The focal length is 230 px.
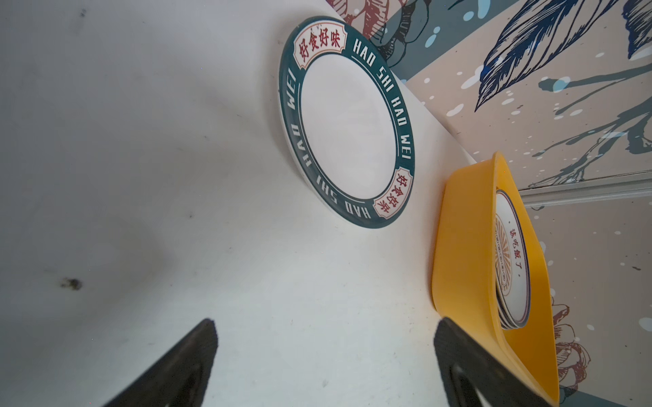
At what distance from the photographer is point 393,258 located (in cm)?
24.4

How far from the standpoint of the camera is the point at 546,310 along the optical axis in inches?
17.20

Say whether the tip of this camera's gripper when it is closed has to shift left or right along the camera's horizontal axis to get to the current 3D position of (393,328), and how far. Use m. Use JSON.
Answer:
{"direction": "right", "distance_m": 0.069}

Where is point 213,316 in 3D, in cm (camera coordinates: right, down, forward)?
(-6.1, 6.0, 12.5)

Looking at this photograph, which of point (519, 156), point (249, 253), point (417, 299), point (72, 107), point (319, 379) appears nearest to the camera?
point (72, 107)

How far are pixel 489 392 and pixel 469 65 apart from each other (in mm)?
362

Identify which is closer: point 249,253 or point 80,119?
point 80,119

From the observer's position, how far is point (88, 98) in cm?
10.3

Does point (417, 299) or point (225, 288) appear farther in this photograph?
point (417, 299)

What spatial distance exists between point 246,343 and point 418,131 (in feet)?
1.033

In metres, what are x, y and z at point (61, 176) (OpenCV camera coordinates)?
(-0.109, -0.008, 0.095)

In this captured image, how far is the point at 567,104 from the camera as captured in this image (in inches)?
14.17

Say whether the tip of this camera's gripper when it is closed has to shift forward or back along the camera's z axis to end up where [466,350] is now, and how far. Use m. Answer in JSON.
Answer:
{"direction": "back", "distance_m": 0.018}

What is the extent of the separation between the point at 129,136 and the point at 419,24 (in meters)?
0.302

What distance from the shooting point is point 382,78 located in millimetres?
254

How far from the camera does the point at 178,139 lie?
0.124 m

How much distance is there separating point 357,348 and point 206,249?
14.5 cm

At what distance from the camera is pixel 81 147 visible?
0.327 ft

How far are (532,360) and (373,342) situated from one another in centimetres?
41.3

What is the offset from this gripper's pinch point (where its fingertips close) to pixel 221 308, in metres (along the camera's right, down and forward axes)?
(-0.057, 0.006, 0.033)

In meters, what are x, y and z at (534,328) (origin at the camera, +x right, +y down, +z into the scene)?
(0.397, 0.230, 0.431)

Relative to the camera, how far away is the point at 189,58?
134 millimetres

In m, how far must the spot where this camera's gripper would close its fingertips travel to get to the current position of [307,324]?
0.078

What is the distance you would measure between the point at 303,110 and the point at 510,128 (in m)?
0.440

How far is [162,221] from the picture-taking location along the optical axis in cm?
11.5

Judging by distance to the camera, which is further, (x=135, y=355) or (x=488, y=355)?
(x=135, y=355)

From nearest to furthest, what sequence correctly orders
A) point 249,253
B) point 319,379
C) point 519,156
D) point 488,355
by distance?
point 488,355
point 249,253
point 319,379
point 519,156
